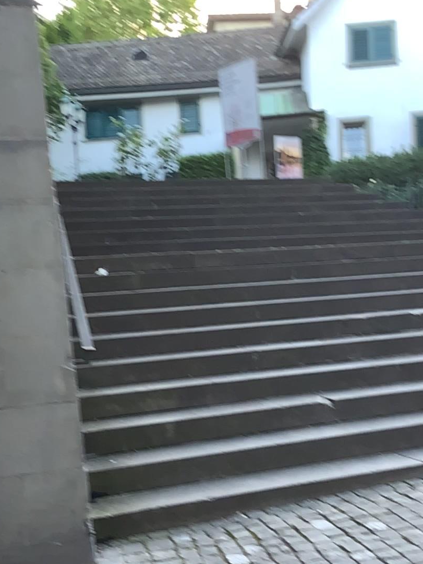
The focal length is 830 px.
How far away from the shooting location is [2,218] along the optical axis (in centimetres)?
358

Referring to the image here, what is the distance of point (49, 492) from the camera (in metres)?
3.58

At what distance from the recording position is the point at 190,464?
15.2 feet

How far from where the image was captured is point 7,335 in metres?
3.56

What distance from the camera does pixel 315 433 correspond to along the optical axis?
4964mm

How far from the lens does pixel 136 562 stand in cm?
366

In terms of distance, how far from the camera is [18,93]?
361 centimetres

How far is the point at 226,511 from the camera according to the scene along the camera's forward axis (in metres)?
4.27
